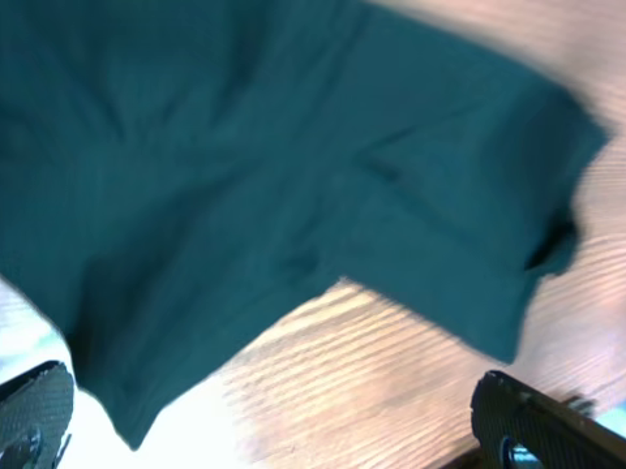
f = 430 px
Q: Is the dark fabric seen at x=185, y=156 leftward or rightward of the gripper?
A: Left
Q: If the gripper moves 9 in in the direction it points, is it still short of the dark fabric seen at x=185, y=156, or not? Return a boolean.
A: False
